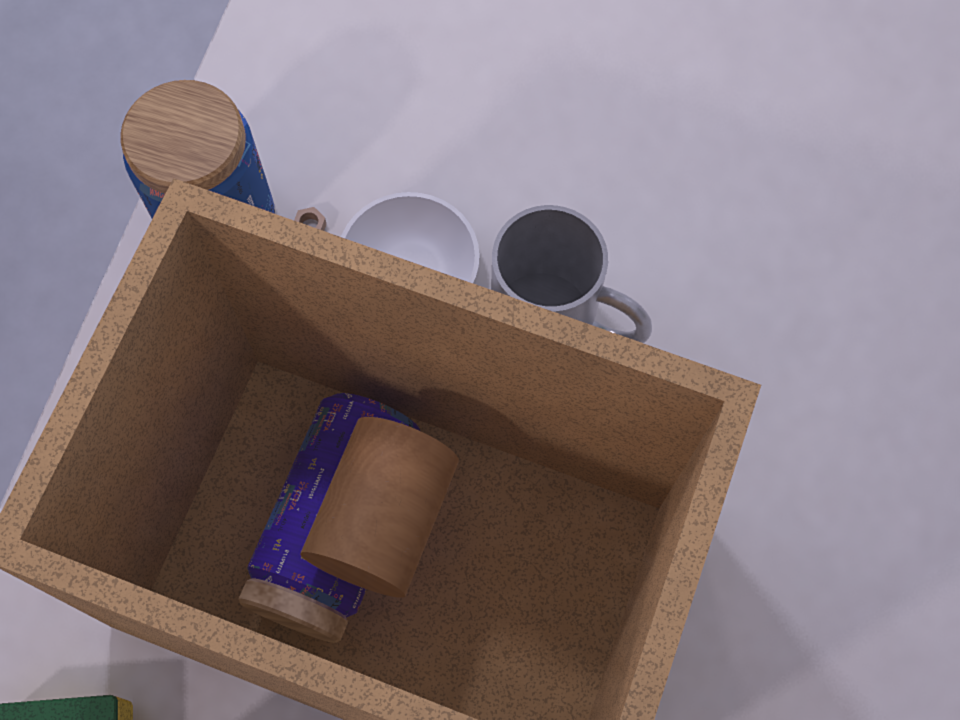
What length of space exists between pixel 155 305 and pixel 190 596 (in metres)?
0.23

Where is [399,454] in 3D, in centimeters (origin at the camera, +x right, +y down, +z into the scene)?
(-4.3, 5.0, 67.5)

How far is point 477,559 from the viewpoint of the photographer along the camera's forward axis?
2.551 ft

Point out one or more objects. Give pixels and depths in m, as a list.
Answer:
- mug (560, 267): 0.826 m
- jar (192, 145): 0.744 m

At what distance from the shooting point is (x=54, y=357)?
5.538 ft

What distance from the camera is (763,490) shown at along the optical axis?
2.612 feet

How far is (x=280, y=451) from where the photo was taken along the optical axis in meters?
0.80

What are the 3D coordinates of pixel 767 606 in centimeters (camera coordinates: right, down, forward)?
(17.5, 15.0, 77.2)

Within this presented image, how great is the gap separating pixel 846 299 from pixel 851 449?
0.10m

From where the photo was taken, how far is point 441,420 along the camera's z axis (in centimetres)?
78.8

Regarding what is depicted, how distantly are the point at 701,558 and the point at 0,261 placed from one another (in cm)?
141.3

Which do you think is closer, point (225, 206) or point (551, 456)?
point (225, 206)

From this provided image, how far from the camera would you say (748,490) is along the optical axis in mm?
796

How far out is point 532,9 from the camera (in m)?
0.92

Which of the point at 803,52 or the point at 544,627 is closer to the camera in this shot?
the point at 544,627

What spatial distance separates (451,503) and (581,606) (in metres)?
0.10

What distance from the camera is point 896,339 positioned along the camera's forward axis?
2.727ft

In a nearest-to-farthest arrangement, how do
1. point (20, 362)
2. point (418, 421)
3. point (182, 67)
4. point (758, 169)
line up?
point (418, 421) → point (758, 169) → point (20, 362) → point (182, 67)
